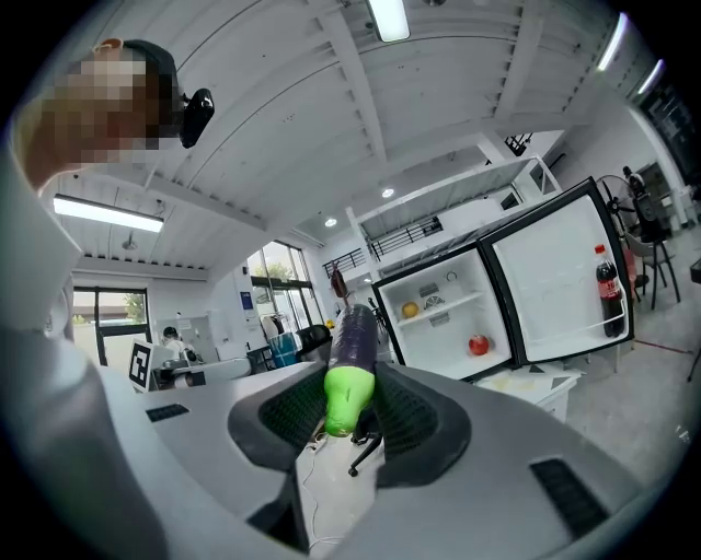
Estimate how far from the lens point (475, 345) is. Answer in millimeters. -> Roughly 534 millimeters.
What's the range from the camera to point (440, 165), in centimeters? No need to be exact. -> Somewhere near 457 centimeters.
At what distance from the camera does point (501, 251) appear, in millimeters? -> Approximately 391 millimeters.
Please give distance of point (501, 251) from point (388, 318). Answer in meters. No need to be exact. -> Close to 0.43 meters.
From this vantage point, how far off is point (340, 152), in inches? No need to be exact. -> I'd say 65 inches.
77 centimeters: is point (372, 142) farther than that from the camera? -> yes
